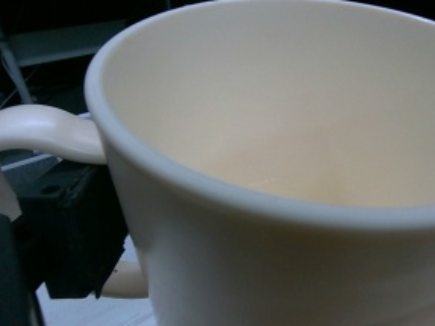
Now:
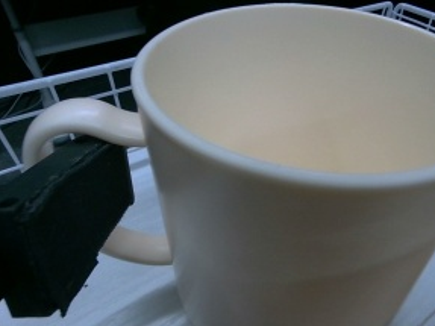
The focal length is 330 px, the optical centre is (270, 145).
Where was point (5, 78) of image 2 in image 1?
out of view
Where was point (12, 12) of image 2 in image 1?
out of view
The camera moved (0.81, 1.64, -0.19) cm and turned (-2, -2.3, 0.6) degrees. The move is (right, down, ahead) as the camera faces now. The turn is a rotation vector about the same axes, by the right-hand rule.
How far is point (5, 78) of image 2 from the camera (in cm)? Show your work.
Match in image 1: out of view, so can't triangulate
Depth ~ 166.9 cm
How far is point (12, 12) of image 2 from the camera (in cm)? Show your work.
Match in image 1: out of view, so can't triangulate
Depth ~ 136.7 cm
